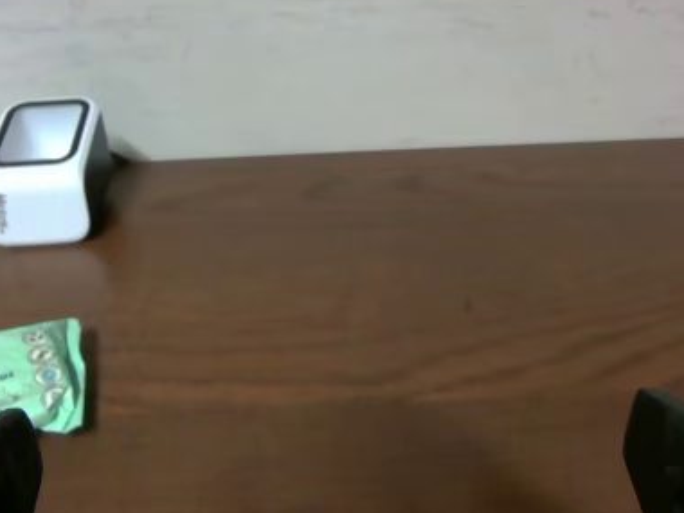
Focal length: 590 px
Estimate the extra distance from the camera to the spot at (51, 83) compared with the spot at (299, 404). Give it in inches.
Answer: 9.2
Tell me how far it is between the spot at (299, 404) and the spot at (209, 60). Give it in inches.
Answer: 14.5
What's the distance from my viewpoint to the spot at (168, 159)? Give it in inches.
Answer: 23.7
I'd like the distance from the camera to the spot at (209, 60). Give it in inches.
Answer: 21.6
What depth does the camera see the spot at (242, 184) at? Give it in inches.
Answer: 21.6
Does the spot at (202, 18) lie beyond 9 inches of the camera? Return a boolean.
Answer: true
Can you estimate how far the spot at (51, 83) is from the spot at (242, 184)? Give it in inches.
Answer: 8.4
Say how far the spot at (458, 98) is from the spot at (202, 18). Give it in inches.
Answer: 10.1
